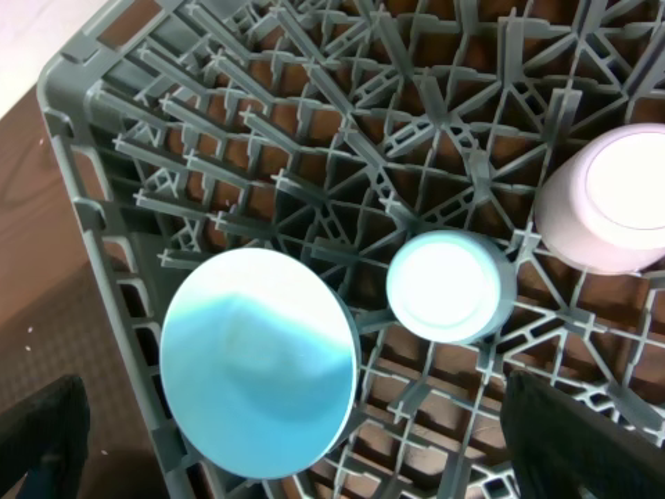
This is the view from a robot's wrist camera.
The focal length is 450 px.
How much reach is still needed along the approach axis to get level with the pinkish-white cup at 631,196?
4.7 inches
lateral/vertical alignment correction for the pinkish-white cup at 631,196
right 5.8 inches; up 0.4 inches
